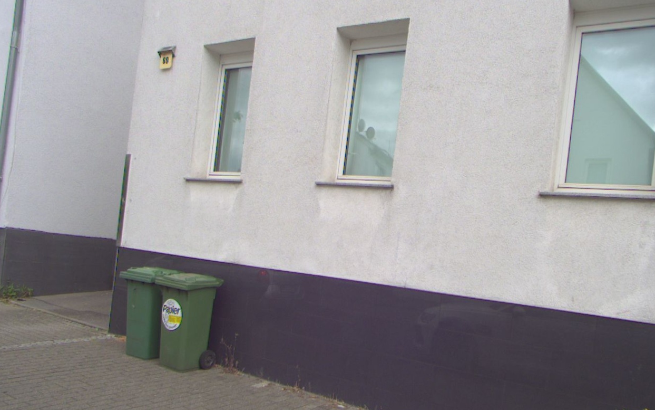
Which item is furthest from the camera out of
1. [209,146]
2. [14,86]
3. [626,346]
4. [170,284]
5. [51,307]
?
[14,86]

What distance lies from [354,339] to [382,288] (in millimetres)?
521

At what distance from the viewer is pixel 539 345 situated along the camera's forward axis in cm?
376

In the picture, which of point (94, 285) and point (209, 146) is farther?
point (94, 285)

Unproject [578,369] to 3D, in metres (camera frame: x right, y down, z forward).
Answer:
(1.82, 1.14, 3.58)

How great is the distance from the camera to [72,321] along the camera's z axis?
719 centimetres

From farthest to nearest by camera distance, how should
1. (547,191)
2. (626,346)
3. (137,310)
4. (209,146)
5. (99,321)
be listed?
(99,321) → (209,146) → (137,310) → (547,191) → (626,346)

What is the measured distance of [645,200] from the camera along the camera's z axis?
354 cm

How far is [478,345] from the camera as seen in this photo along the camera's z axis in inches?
158

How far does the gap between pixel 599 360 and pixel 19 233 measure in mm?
8442

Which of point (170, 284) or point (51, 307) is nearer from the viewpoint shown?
point (170, 284)

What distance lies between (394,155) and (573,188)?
5.40 feet

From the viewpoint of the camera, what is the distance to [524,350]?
151 inches

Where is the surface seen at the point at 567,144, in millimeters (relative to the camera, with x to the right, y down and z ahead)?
(1951, -469, 4187)

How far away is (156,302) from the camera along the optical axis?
18.0 ft

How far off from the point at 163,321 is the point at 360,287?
208 cm

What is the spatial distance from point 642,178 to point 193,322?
163 inches

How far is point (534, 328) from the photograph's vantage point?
150 inches

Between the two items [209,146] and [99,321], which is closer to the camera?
[209,146]

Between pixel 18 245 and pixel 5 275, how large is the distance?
48 cm

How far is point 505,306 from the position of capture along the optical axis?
3.96 metres

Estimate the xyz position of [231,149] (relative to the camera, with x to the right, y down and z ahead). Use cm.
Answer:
(-116, -64, 654)

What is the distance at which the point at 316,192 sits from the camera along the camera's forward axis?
513 centimetres
